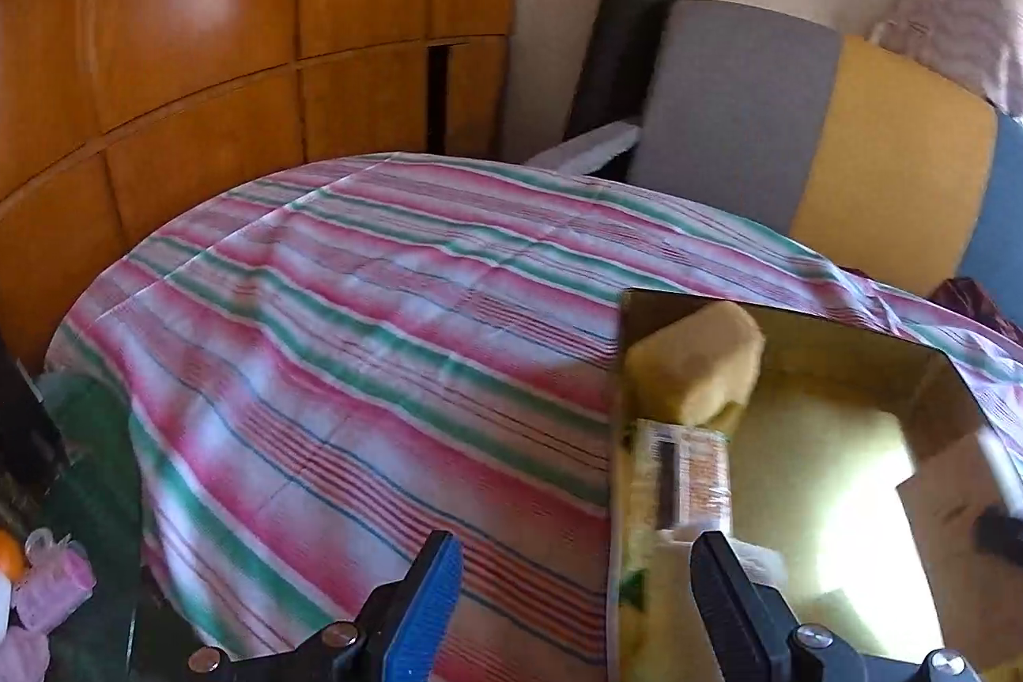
<question>Does the yellow sponge at (697, 366) stretch wider than 0.034m?</question>
<answer>Yes.</answer>
<question>Guess how far the yellow sponge at (697, 366) is from the lens. Answer in m. Number only.</question>
<answer>0.267</answer>
